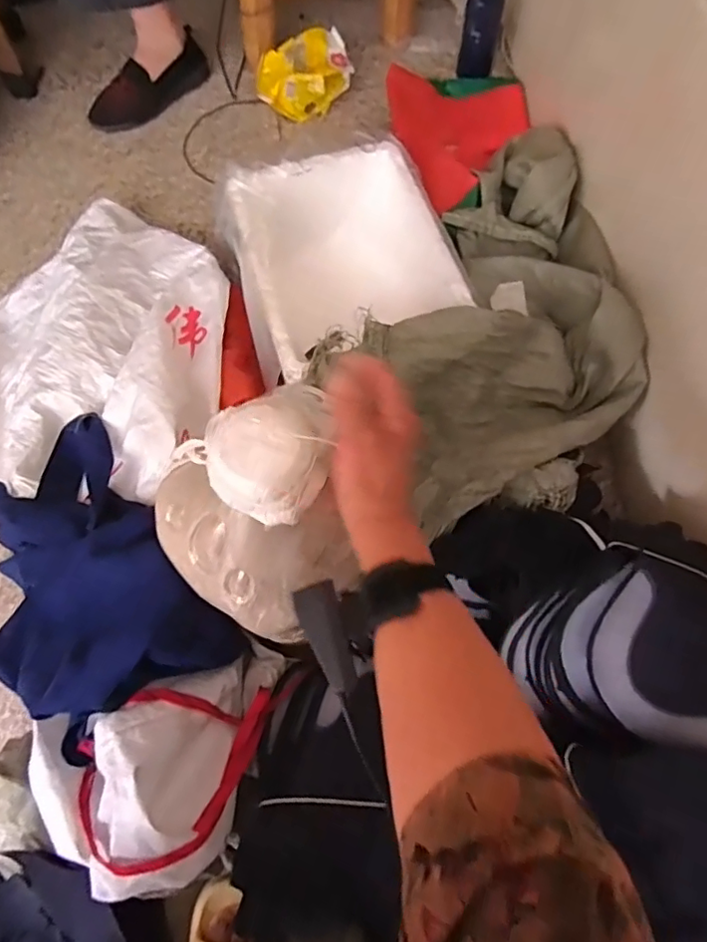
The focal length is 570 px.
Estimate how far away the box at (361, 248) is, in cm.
79.2
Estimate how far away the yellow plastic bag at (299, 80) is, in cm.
102.5
